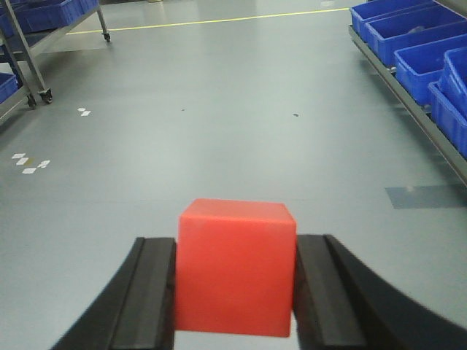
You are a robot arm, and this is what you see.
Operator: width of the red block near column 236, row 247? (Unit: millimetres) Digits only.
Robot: 35
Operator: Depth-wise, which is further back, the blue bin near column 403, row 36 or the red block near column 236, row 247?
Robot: blue bin
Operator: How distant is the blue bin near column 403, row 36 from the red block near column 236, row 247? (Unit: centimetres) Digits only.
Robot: 192.3
